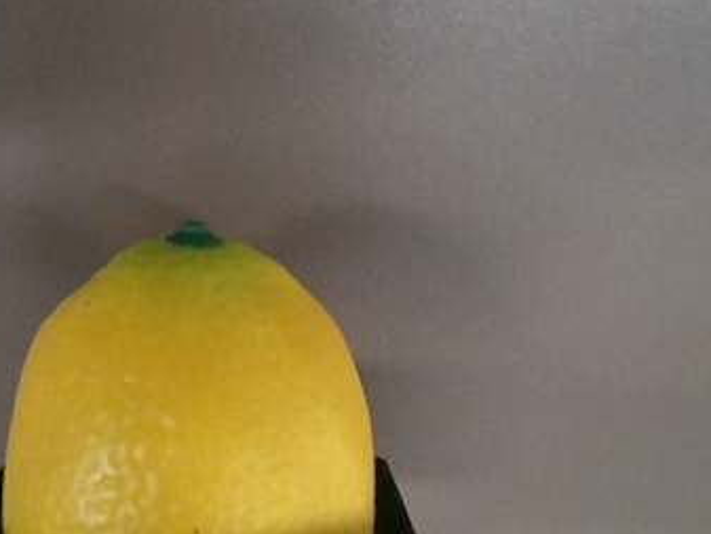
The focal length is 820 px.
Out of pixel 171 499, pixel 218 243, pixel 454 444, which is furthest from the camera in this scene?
pixel 454 444

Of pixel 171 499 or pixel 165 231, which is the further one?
pixel 165 231

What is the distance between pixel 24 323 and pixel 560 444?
12.0 centimetres

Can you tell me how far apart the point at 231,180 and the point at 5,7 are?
54mm

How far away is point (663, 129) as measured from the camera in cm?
16.9

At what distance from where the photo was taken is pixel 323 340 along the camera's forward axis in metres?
0.136

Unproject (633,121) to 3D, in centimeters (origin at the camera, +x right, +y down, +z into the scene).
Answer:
(5.4, -2.9, 16.7)

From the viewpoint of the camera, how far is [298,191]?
163 millimetres

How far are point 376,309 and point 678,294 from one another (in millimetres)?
64

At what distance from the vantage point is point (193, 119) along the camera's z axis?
155mm

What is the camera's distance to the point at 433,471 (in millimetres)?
191

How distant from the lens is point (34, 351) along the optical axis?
0.423ft

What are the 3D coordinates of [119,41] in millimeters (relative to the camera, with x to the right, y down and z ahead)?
(-45, -43, 147)

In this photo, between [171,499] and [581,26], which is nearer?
[171,499]

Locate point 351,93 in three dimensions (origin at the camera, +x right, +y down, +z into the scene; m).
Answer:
(-0.001, -0.034, 0.157)

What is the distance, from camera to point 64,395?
11.9 centimetres

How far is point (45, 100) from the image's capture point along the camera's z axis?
0.490 ft

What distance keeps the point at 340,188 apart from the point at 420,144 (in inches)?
0.71

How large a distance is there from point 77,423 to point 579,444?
4.69 inches

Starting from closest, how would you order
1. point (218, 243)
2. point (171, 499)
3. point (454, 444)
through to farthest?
point (171, 499), point (218, 243), point (454, 444)

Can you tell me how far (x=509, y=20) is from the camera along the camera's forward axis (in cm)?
15.6

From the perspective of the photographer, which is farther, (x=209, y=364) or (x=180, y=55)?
(x=180, y=55)
